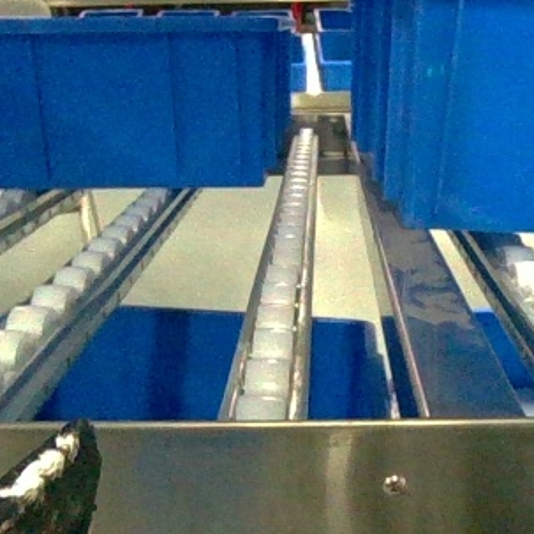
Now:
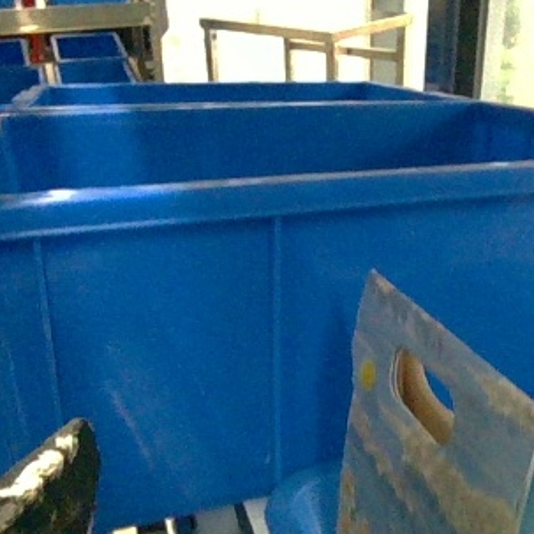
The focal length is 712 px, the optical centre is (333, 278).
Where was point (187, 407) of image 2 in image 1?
[526, 143]
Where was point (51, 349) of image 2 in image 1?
[453, 76]
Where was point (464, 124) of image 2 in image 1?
out of view
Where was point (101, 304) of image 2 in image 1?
[489, 49]
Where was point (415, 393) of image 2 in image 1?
out of view
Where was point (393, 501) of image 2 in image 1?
out of view
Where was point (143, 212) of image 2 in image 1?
out of view
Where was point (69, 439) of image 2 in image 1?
on the gripper
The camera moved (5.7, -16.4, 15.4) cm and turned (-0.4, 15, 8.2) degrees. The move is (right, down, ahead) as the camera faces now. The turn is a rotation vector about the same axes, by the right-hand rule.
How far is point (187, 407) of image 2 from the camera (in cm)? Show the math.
Same point in image 1: (526, 143)
Lens distortion: small
Without the rotation = (526, 143) rotated by (0.4, -15, -8.2) degrees = (315, 130)
Shift in y = 130 - 407 = -277 px
Pixels from centre = 130 - 278 = -148 px
Depth = (focal length * move down - pixels from centre * move ahead) / shift = (712 * (-16.4) - (-148) * 15.4) / (-277) = (-11676.8 - (-2279.2)) / (-277) = -9397.6 / (-277) = 33.9 cm
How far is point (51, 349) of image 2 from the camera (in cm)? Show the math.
Same point in image 1: (453, 76)
Lens distortion: small
Without the rotation = (453, 76) rotated by (0.4, -15, -8.2) degrees = (236, 70)
Shift in y = 70 - 349 = -279 px
Pixels from centre = 70 - 278 = -208 px
Depth = (focal length * move down - pixels from centre * move ahead) / shift = (712 * (-16.4) - (-208) * 15.4) / (-279) = (-11676.8 - (-3203.2)) / (-279) = -8473.6 / (-279) = 30.4 cm
